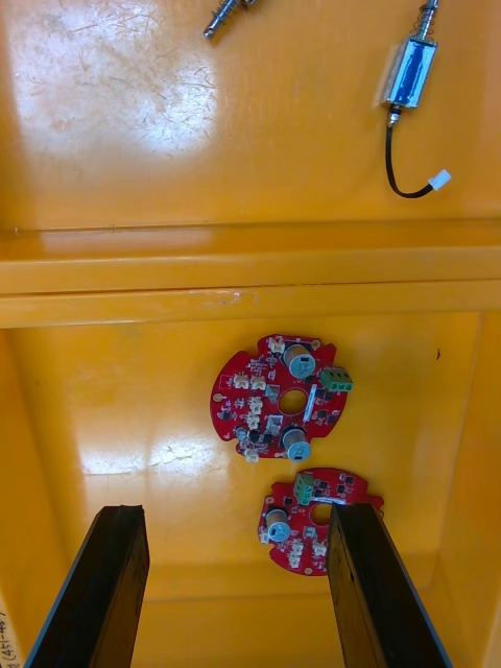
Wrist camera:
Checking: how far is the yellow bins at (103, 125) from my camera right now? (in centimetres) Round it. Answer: The depth is 22 centimetres.
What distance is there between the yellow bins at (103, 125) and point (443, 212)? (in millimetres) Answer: approx 196 millimetres
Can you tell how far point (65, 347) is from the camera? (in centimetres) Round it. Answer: 26 centimetres or so.
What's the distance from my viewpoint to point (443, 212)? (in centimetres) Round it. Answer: Around 24 centimetres.
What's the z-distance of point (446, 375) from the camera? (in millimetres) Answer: Approximately 274 millimetres.
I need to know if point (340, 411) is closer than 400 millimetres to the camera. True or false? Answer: true
